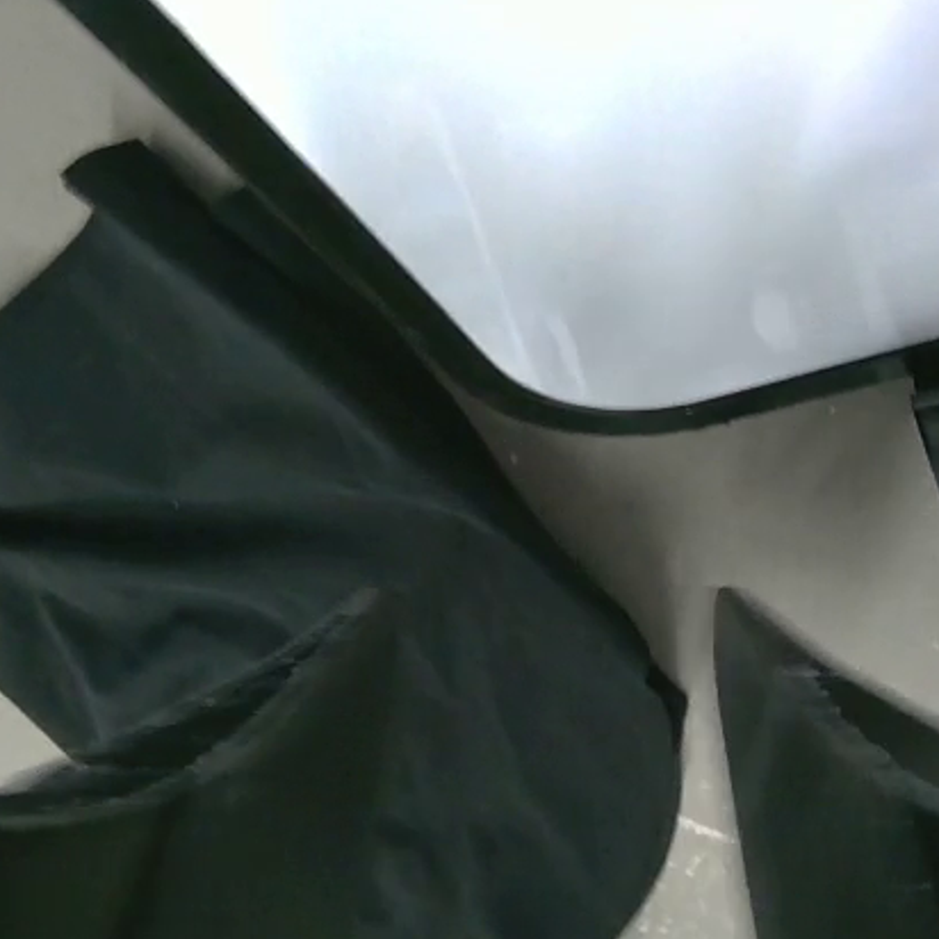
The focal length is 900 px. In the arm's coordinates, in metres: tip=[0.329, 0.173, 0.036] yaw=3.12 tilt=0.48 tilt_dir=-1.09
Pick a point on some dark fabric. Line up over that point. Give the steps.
Dark fabric: at (178, 461)
Going straight down, the gripper lands at: (586, 539)
Gap right in the picture ≈ -0.085 m
Gap up in the picture ≈ 0.007 m
Picture right, in the arm's axes = (cos(yaw), sin(yaw)) = (cos(3.12), sin(3.12)) = (-1.000, 0.022)
Picture up, in the arm's axes = (-sin(yaw), cos(yaw)) = (-0.022, -1.000)
Move = gap right × picture right + gap up × picture up = -0.085 × (-1.000, 0.022) + 0.007 × (-0.022, -1.000) = (0.085, -0.009) m
New position = tip + move = (0.329, 0.173) + (0.085, -0.009) = (0.414, 0.164) m
Distance to move = √(0.085² + (-0.009)²) = 0.085 m
Lined up before moving (within 0.02 m)? 0.085 ≥ 0.02, so no
